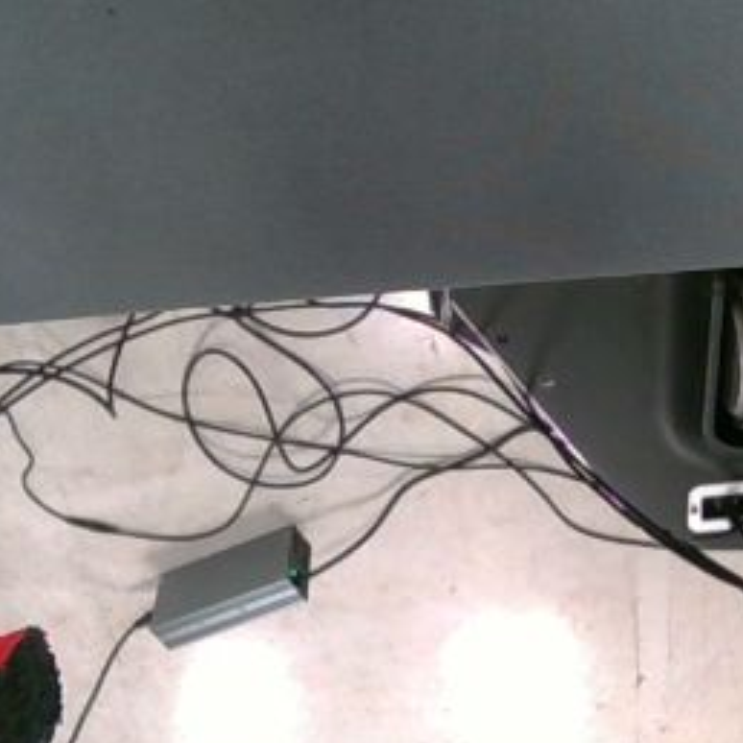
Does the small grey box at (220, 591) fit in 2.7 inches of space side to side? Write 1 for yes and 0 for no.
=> 0
